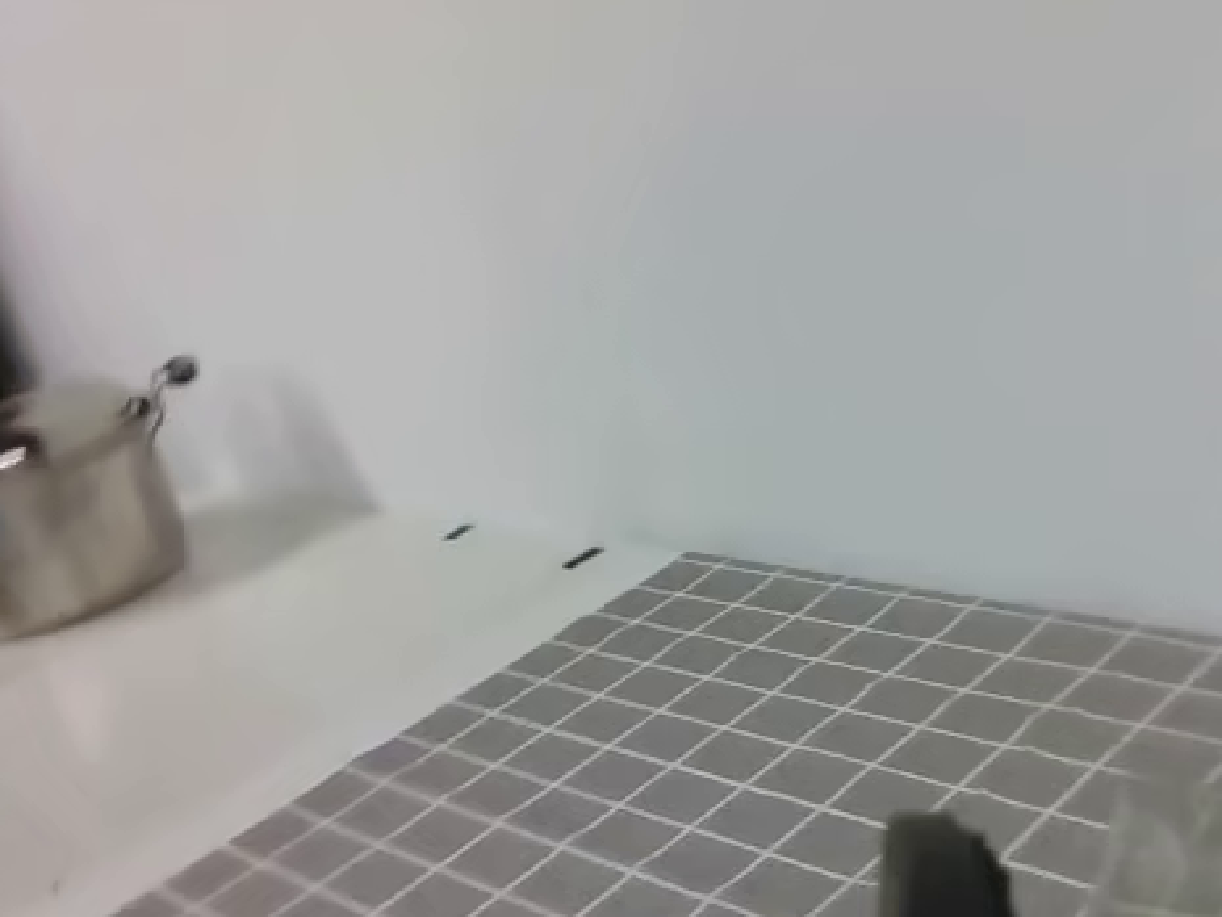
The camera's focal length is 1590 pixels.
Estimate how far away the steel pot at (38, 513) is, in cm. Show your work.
Real size ≈ 17.8 cm
Edges: (29, 395), (98, 610)
Size in the image = √((98 - 29)² + (610 - 395)²) = 226 px
Depth = focal length · real size / size in the image = 1590 · 17.8 / 226 = 125.2 cm
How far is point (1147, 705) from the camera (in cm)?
74.8
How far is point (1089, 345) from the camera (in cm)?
78.1
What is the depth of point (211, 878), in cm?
78.4
